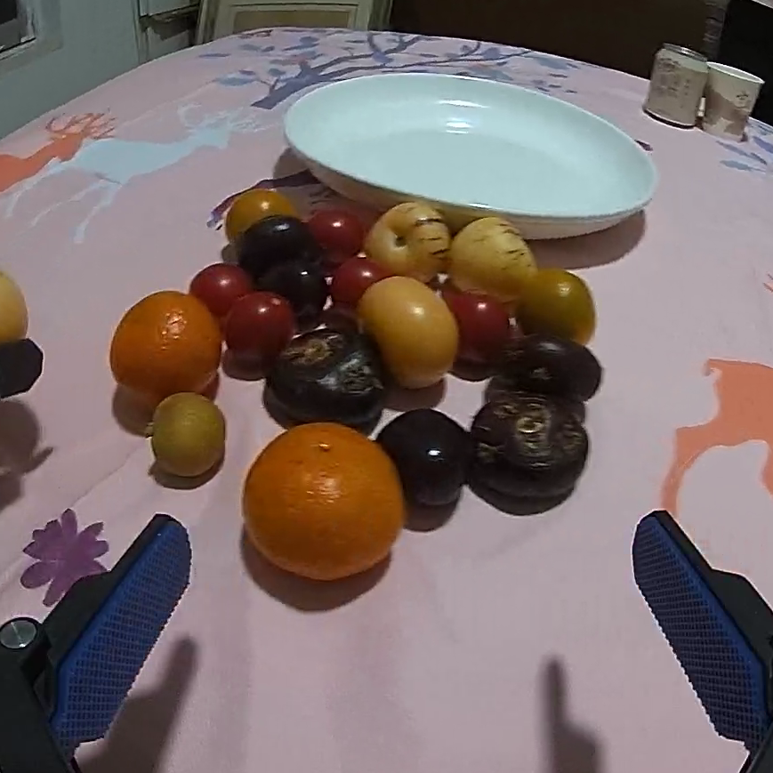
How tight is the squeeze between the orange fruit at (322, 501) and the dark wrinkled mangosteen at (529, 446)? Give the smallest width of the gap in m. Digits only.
0.034
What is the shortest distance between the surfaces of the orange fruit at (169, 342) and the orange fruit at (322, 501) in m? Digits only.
0.053
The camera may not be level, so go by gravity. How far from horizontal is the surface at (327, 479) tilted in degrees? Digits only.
10
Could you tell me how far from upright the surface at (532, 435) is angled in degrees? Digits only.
80
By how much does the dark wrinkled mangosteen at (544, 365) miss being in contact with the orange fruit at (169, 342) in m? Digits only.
0.102
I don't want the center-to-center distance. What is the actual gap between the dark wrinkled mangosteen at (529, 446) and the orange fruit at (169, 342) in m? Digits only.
0.093
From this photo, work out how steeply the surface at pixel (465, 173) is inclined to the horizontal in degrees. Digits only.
1
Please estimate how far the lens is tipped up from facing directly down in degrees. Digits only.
42
